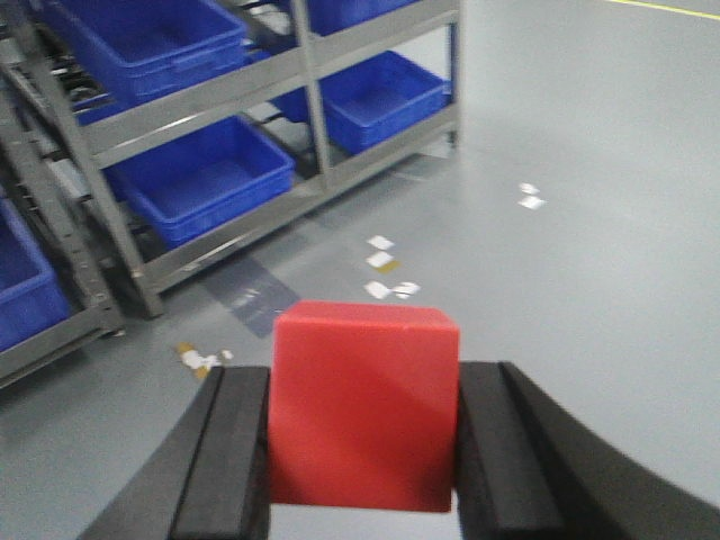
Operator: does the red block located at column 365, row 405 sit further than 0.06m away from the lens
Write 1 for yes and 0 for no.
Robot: 1
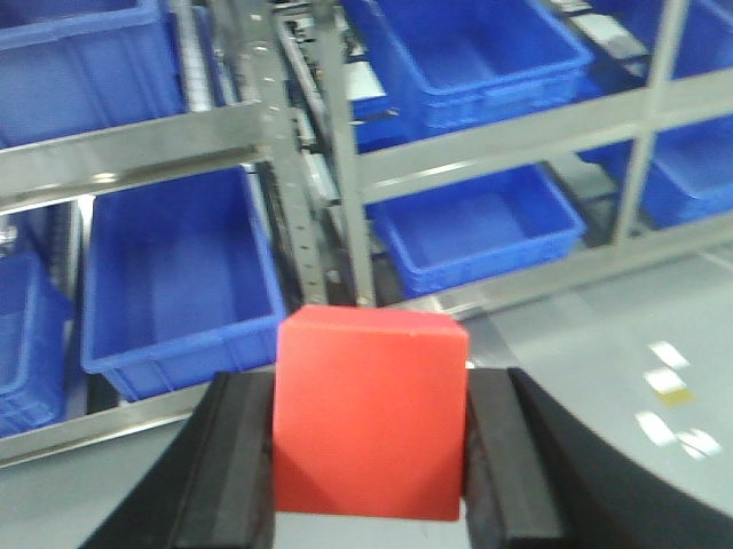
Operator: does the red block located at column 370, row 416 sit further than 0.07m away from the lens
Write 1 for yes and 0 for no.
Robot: 1
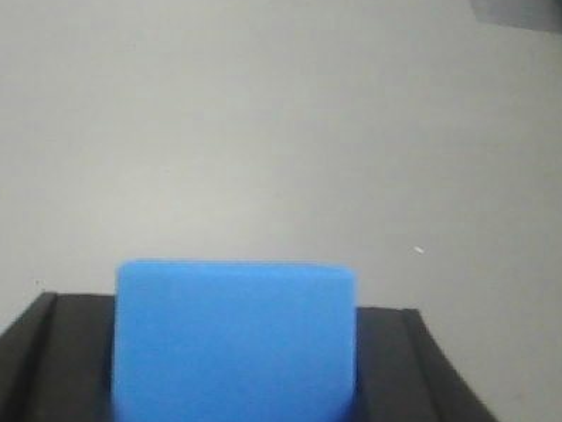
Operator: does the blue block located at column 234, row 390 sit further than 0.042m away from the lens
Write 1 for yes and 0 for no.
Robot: 1
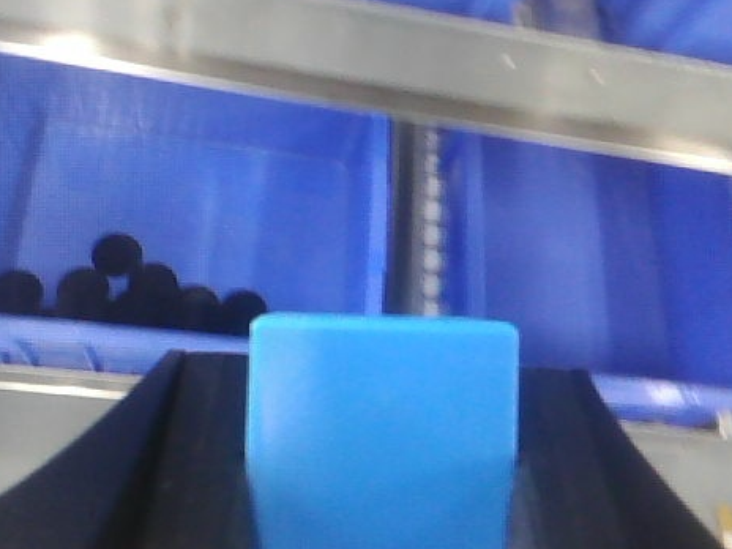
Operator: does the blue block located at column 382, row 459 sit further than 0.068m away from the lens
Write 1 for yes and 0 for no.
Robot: 1
